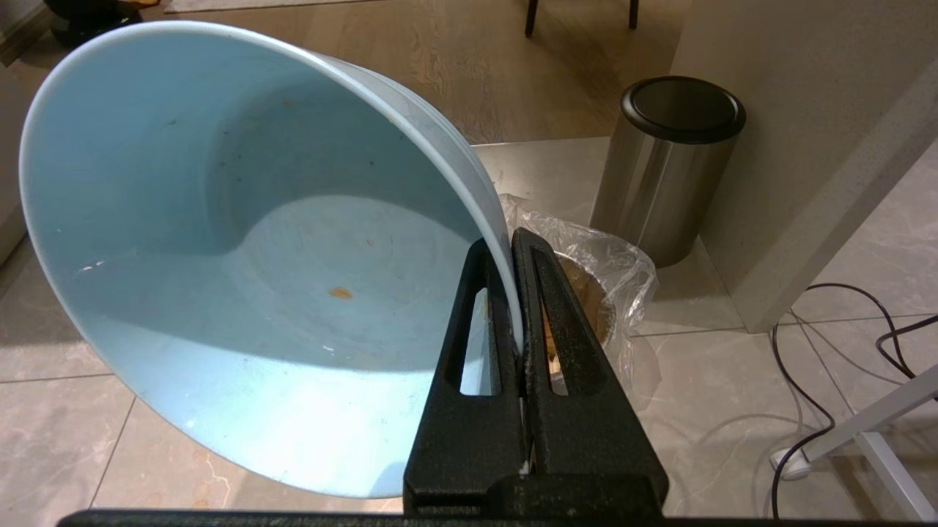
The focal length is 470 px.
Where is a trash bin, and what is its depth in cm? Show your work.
Pixel: (682, 119)
Edges: (610, 143), (715, 188)
Size in the image = √((715 - 610)² + (188 - 143)²) = 114 px
Physical size ≈ 19.7 cm
Distance from the camera = focal length · physical size / size in the image = 470 · 19.7 / 114 = 81.2 cm
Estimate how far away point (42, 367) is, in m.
0.86
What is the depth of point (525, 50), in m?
1.61
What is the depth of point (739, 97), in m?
0.83
